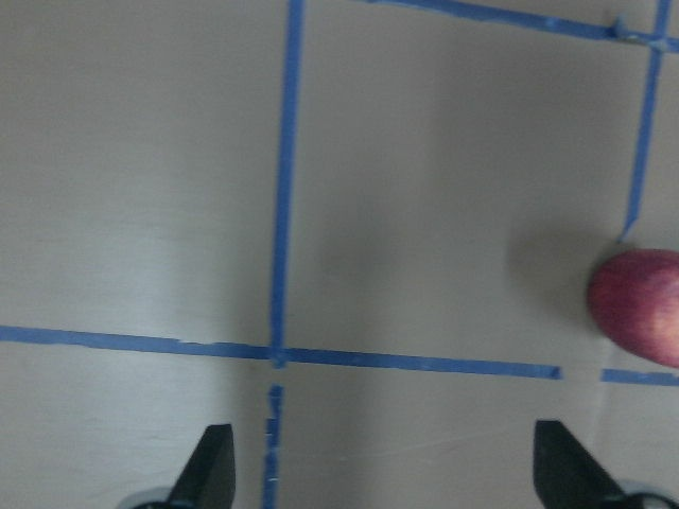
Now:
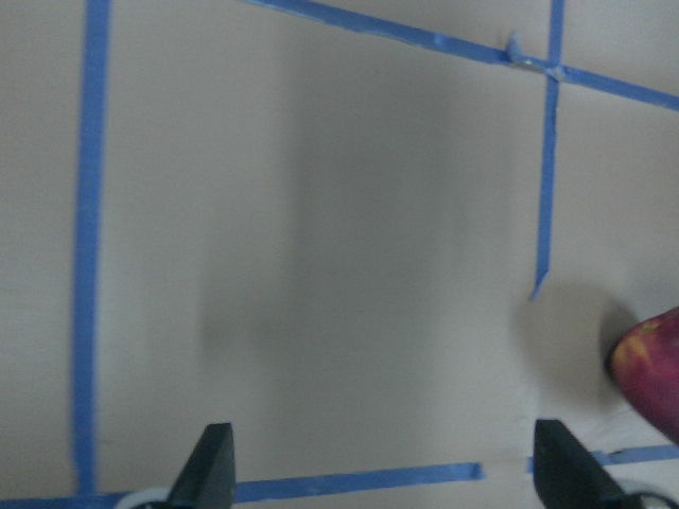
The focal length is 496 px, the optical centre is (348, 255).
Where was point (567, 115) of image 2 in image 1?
[667, 82]
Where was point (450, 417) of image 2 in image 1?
[536, 328]
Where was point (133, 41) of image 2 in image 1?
[318, 41]
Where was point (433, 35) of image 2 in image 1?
[545, 19]
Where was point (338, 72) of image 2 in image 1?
[464, 55]
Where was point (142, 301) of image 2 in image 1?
[317, 223]
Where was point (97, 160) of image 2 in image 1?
[293, 126]
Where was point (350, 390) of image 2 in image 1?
[458, 299]
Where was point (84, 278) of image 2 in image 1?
[282, 205]
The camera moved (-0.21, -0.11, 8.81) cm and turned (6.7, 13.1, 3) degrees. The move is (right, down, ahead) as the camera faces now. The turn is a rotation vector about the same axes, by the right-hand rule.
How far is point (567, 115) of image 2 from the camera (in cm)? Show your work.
Same point in image 1: (667, 82)
Lens distortion: small
Without the rotation = (667, 82) rotated by (-6.7, -13.1, -3) degrees = (511, 148)
Parallax in x = 511 - 567 = -56 px
Pixels from centre = 511 - 348 = 163 px
Depth = (focal length * move right - pixels from centre * move ahead) / parallax = (496 * (-0.21) - 163 * 8.81) / (-56) = (-104.16 - 1436.03) / (-56) = -1540.19 / (-56) = 27.5 cm
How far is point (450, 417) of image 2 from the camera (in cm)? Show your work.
Same point in image 1: (536, 328)
Lens distortion: small
Without the rotation = (536, 328) rotated by (-6.7, -13.1, -3) degrees = (422, 376)
Parallax in y = 376 - 417 = -41 px
Pixels from centre = 376 - 255 = 121 px
Depth = (focal length * move down - pixels from centre * move ahead) / parallax = (496 * (-0.11) - 121 * 8.81) / (-41) = (-54.56 - 1066.01) / (-41) = -1120.57 / (-41) = 27.3 cm
